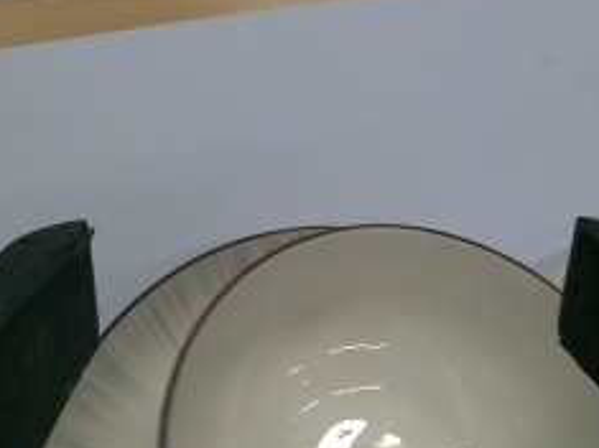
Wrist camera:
**Can you measure the surface at (368, 390) to the bowl at (391, 406)? Tell me briefly.**
About 0.4 in apart.

**Verify: the bowl at (391, 406) has smaller depth from the camera than the surface at (411, 212). Return a boolean.**
True

**How much distance lies between the surface at (569, 184) and the surface at (235, 100), point to point? Tell me briefly.**
Close to 6.8 in.

**What's the spatial distance between the surface at (330, 131) and the surface at (411, 212)? Tell me briefly.**
Estimated: 2.4 in.

**What's the front-to-back distance from the surface at (368, 390) to the surface at (235, 100), relative to the camera? Tell me briefly.**
3.6 in, approximately.

**What distance separates the surface at (569, 184) from the camera? Tell me briefly.**
11.1 in or so.

